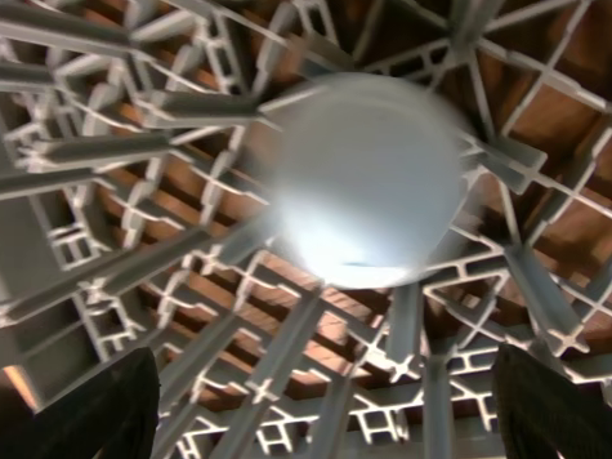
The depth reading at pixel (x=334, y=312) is 22.4 cm.
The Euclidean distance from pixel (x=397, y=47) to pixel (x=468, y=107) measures 4.3 cm.
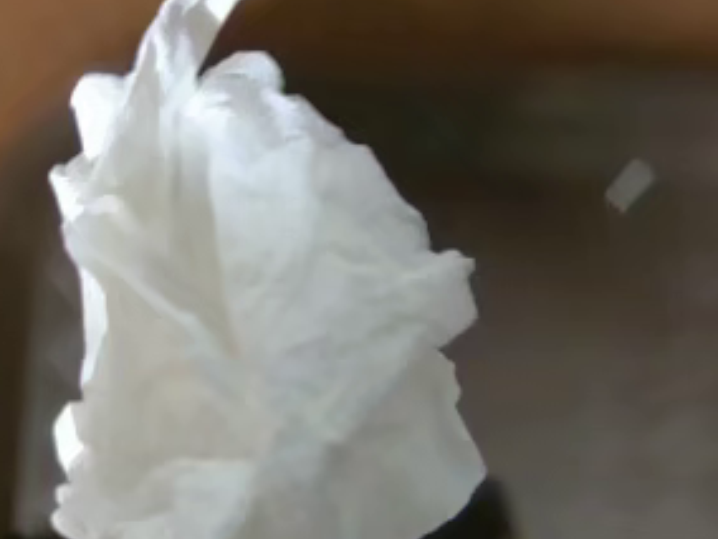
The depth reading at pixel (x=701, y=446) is 17.6 cm.
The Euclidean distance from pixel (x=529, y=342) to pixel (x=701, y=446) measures 4.0 cm.
